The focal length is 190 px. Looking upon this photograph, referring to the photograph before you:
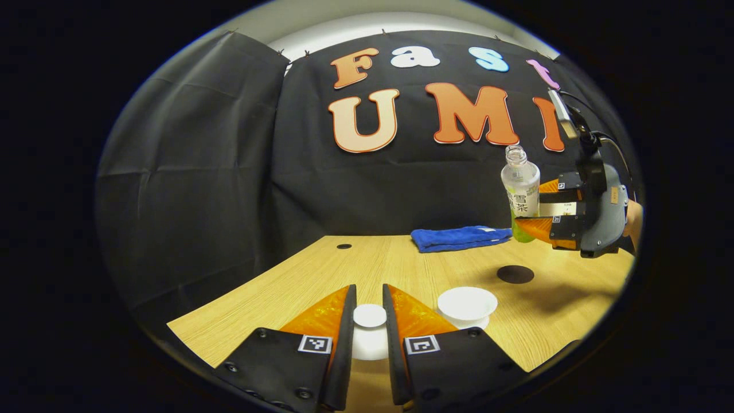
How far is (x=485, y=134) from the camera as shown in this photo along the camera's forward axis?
587 mm

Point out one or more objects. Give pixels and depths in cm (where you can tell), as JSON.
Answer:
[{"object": "bottle", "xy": [520, 191]}, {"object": "folded blue cloth", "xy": [460, 237], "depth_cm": 56.9}, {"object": "open white teacup", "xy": [466, 302]}, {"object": "white teacup lid", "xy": [369, 316], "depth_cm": 9.5}, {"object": "dark round coaster", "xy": [515, 273], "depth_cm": 31.0}, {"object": "wooden table", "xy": [402, 269], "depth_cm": 45.2}]

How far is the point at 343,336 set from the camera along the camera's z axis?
71 mm

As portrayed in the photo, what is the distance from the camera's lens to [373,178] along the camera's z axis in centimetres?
73.8

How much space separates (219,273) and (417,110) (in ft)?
3.385

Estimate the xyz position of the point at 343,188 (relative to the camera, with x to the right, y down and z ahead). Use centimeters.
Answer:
(-10.0, -9.6, 77.5)

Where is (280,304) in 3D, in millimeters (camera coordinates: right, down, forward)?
(-172, 219, 292)

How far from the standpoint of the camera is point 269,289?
350 millimetres

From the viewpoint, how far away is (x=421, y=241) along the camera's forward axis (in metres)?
0.604

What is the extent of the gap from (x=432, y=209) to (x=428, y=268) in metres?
0.330

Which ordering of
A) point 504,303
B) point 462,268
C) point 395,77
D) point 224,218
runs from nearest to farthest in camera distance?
point 504,303, point 462,268, point 224,218, point 395,77

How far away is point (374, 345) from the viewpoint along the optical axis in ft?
0.240

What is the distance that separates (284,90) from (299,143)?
0.439 meters

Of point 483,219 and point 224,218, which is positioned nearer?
point 224,218

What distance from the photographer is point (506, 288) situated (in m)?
0.271

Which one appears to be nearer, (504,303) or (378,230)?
(504,303)

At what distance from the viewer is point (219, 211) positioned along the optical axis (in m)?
0.479

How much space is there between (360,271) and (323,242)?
32.7 centimetres
